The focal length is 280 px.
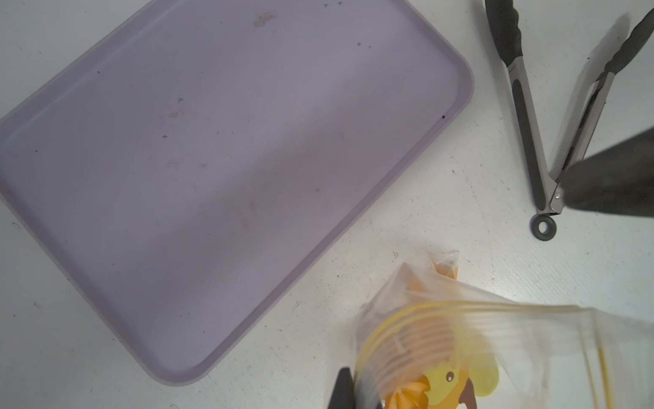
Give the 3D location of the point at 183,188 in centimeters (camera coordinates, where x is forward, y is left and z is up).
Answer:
(26.8, 13.2, 1.3)

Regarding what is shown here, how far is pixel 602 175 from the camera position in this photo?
0.070 metres

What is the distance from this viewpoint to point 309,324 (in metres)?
0.250

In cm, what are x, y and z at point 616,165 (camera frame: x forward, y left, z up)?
(6.8, -7.2, 0.9)

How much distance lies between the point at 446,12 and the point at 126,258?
389mm

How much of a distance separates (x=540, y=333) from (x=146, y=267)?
0.369 m

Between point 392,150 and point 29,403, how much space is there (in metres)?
0.372

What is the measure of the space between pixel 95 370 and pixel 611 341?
1.543 ft

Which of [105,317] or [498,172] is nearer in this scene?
[105,317]

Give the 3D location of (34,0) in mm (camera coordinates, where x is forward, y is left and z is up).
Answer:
(301, 288, 188)

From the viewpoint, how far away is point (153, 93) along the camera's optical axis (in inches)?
11.18

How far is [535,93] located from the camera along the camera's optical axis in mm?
289

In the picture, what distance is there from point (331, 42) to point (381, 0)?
0.071 meters

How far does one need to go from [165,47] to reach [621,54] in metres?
0.456

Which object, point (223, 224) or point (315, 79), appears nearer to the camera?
point (223, 224)

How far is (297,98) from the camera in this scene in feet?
0.934

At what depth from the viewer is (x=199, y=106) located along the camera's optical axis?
0.282 metres

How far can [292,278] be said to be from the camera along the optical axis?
0.255m

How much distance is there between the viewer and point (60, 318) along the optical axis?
25.0cm

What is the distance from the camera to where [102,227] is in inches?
10.30
